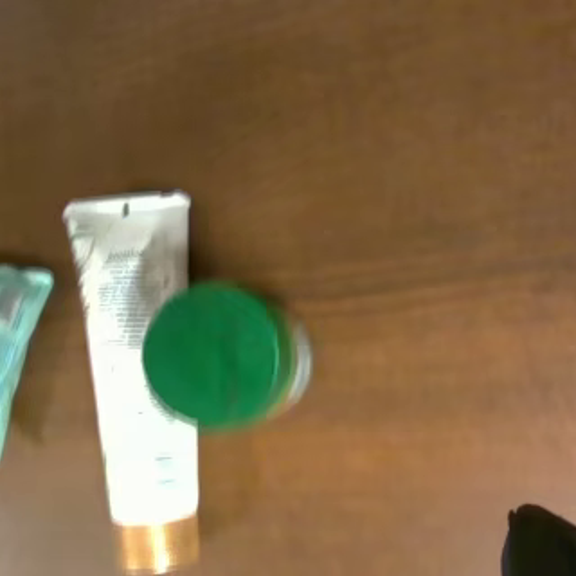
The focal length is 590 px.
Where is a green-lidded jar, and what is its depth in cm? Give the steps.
Pixel: (227, 353)
Opposite edges: (187, 416), (265, 301)
Apparent size = √((265 - 187)² + (416 - 301)²) = 139 px
True size ≈ 6.2 cm
Distance = focal length · true size / apparent size = 590 · 6.2 / 139 = 26.3 cm
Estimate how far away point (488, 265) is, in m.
0.300
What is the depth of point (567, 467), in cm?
28.2
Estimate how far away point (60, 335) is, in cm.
38.9
